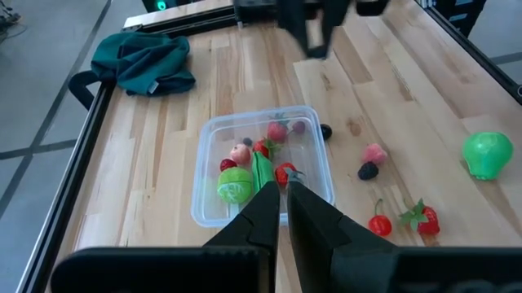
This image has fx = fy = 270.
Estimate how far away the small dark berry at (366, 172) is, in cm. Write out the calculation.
True size ≈ 2.8 cm
Edge pixels: (360, 179), (375, 164)
Apparent size = sqrt((375 - 360)^2 + (179 - 164)^2) = 21 px
Depth = focal length * true size / apparent size = 270 * 2.8 / 21 = 36.0 cm
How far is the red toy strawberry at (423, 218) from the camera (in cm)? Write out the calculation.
True size ≈ 3.4 cm
Edge pixels: (413, 229), (433, 209)
Apparent size = sqrt((433 - 413)^2 + (229 - 209)^2) = 28 px
Depth = focal length * true size / apparent size = 270 * 3.4 / 28 = 32.8 cm
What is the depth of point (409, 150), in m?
0.39
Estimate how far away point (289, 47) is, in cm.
60.9
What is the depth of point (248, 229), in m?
0.07
